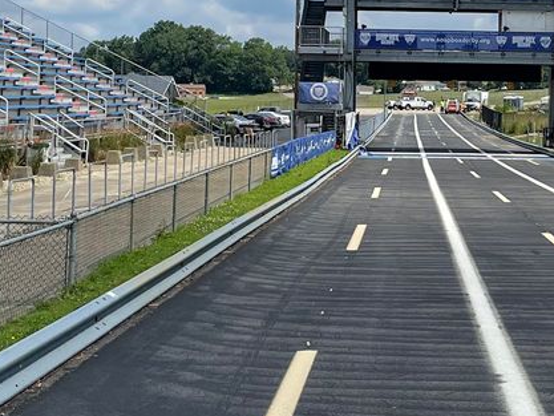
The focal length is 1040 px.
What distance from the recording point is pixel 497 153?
57425mm

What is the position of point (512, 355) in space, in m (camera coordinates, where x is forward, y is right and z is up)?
(9.18, 2.13, -1.34)

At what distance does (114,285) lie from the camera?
12.4 metres

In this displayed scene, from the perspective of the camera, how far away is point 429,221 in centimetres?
2167

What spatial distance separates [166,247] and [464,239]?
5520 millimetres

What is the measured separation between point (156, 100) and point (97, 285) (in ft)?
124

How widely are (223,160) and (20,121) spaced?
682 cm

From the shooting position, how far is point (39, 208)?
2315 centimetres

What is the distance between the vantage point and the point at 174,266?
13862 millimetres

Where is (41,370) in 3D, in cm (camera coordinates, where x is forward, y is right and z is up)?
(883, -188, -133)

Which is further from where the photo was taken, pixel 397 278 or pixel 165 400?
pixel 397 278

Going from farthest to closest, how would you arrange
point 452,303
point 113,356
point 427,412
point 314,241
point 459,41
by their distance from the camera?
point 459,41
point 314,241
point 452,303
point 113,356
point 427,412

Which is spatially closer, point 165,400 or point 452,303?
point 165,400

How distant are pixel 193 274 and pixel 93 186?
1409 centimetres

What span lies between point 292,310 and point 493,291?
107 inches

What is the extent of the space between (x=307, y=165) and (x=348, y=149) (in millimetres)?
16336

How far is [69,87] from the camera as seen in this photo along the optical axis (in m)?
43.7

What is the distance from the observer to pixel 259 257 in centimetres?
1616

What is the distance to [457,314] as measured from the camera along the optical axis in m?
11.2

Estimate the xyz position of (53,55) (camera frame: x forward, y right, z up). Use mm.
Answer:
(49913, -9991, 6968)

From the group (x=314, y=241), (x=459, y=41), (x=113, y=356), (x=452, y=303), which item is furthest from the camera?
(x=459, y=41)

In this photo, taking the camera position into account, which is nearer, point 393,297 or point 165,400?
point 165,400

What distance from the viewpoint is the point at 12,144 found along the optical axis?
31.0 metres
